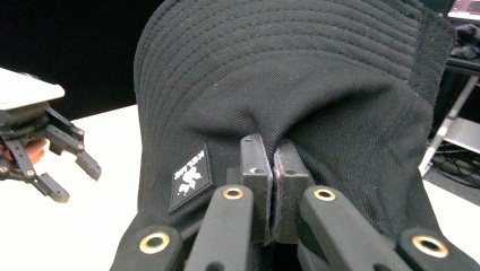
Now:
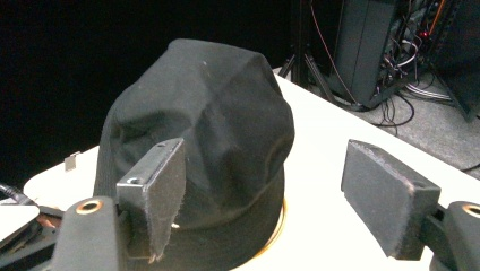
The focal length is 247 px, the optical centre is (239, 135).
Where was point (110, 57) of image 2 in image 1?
[80, 63]
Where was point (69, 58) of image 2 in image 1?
[37, 56]
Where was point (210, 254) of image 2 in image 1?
hidden
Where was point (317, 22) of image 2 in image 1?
hidden
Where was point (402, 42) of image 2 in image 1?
hidden
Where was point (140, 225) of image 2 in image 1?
on the gripper
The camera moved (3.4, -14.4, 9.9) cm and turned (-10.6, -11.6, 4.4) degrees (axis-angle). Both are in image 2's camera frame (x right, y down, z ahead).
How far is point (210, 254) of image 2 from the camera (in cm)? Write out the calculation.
In image 1: hidden, so can't triangulate
Depth ≈ 26.3 cm
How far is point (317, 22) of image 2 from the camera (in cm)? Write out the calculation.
In image 1: hidden, so can't triangulate
Depth ≈ 134.1 cm
